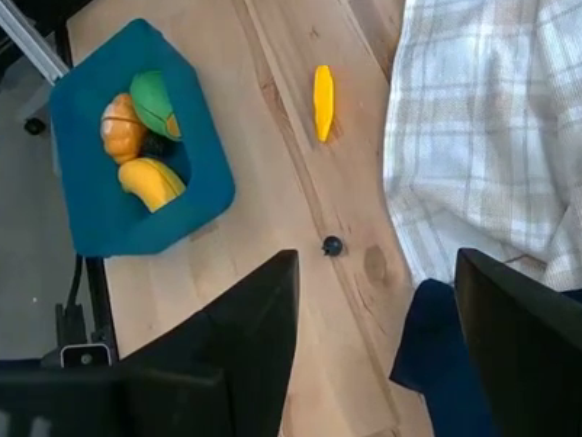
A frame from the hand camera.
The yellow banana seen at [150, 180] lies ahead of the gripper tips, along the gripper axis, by 284 millimeters.
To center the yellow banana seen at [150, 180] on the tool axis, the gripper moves 173 millimeters to the left and 81 millimeters down.
